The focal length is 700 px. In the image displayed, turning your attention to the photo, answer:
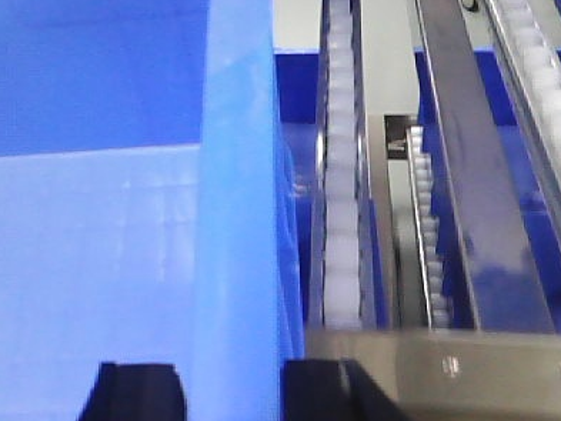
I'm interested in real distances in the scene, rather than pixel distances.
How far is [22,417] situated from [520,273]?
0.294 metres

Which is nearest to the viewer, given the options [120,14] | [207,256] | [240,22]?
[207,256]

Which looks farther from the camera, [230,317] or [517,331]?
[517,331]

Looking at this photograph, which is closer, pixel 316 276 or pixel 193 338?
pixel 193 338

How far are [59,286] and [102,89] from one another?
90 mm

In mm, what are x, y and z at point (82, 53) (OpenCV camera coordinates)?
(-84, -67, 294)

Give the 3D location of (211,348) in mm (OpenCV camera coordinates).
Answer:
(-11, 23, 115)

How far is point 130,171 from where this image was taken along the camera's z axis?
337 mm

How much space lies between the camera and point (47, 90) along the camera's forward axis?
30.9 centimetres

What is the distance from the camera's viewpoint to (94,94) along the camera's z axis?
1.029 ft

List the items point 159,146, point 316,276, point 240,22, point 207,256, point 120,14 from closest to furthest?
1. point 207,256
2. point 240,22
3. point 120,14
4. point 159,146
5. point 316,276

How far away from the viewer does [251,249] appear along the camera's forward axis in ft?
0.451

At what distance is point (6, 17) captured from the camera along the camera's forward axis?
0.278 m

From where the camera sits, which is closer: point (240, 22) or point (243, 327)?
point (243, 327)

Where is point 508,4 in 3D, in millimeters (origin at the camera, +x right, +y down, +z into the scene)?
(213, -193, 690)

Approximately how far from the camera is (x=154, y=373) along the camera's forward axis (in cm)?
10.5

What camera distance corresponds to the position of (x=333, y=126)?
23.01 inches

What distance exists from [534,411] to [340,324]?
0.111 metres

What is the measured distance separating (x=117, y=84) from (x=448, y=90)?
1.099 feet

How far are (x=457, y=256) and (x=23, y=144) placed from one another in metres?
0.269

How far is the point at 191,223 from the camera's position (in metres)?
0.321

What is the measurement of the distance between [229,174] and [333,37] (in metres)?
0.554

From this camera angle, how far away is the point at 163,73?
30.7cm
